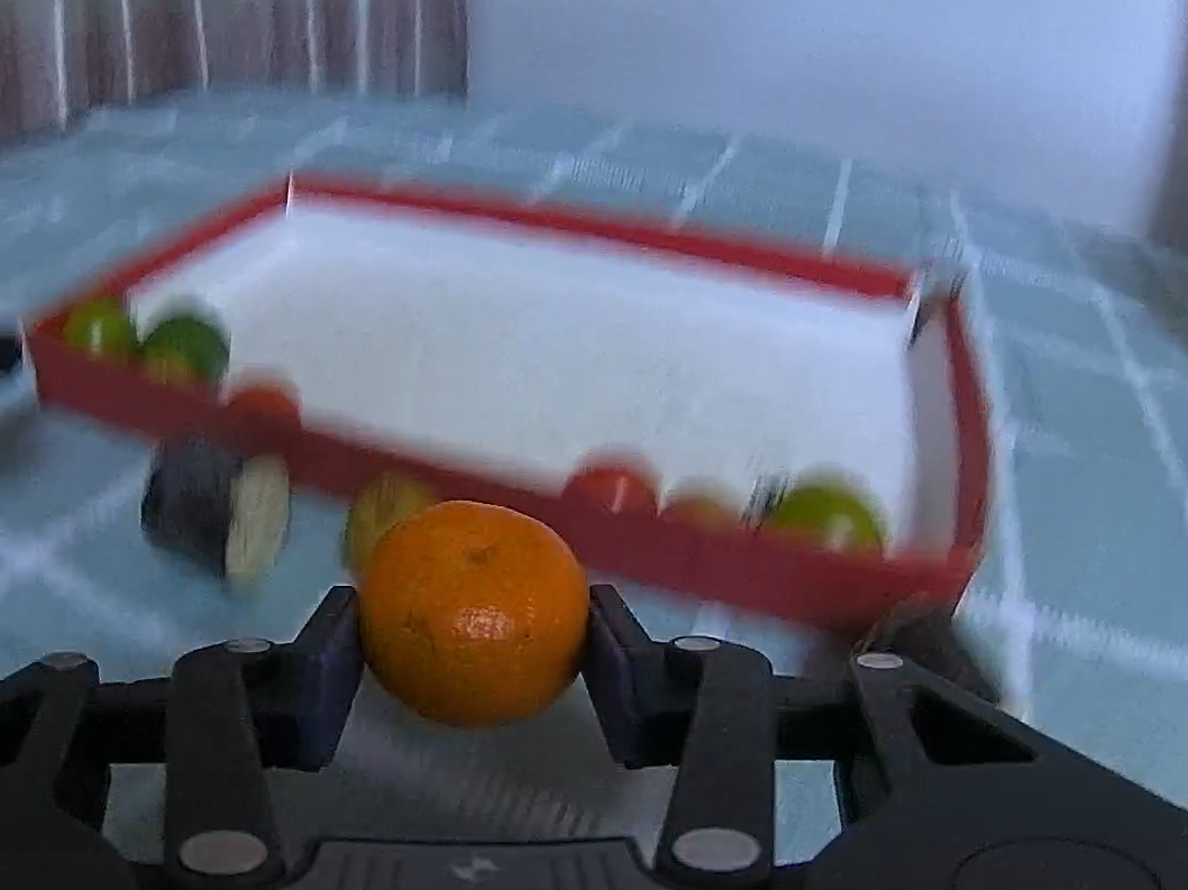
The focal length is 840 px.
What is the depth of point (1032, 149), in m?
0.849
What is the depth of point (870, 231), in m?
0.466
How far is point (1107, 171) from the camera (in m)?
0.787
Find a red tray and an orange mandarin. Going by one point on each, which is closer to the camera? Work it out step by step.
Red tray: at (706, 556), depth ≈ 19.9 cm
Orange mandarin: at (476, 612), depth ≈ 10.4 cm
Compare the depths: 10.4 < 19.9
Closer to the camera: orange mandarin
